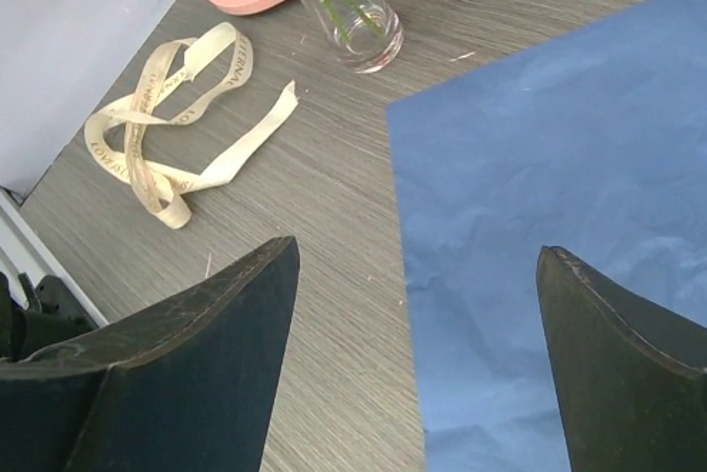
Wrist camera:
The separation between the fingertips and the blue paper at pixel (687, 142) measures 292mm.
